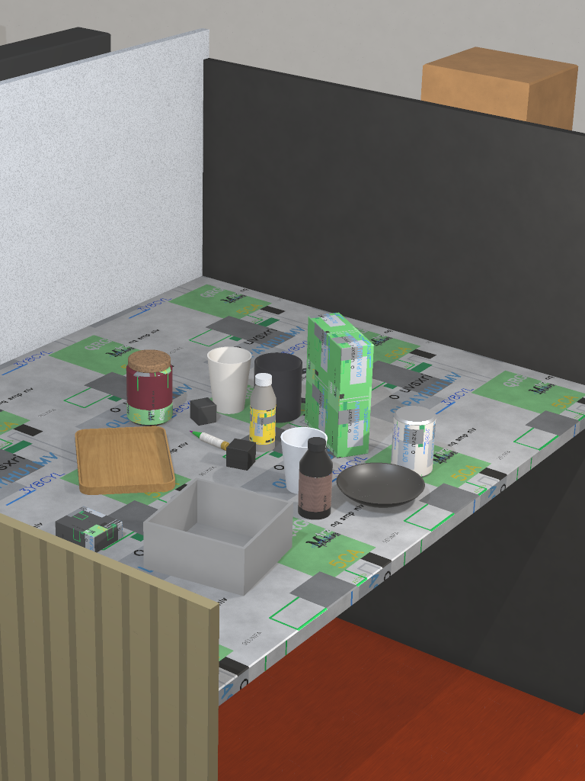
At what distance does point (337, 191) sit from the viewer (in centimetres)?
355.2

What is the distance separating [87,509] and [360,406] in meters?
0.541

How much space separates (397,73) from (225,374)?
10.879 ft

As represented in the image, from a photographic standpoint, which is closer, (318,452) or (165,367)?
(318,452)

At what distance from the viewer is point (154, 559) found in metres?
2.644

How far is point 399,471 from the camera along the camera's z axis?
9.656 ft

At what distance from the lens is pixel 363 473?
9.659ft

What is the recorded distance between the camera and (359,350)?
295.4 cm

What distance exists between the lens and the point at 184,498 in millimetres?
2731

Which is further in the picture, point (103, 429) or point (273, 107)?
point (273, 107)

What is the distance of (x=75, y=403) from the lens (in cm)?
321.1

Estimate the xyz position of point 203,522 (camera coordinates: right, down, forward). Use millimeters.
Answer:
(-147, 217, 2787)

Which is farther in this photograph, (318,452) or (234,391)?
(234,391)

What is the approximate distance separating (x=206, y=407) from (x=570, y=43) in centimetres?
331.5

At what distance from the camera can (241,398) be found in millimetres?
3179

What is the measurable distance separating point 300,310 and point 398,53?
9.008ft

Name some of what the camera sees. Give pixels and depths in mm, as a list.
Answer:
- marker (211, 440): 3054 mm
- box (89, 528): 2708 mm

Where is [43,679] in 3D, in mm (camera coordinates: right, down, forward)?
(-375, 435, 2537)
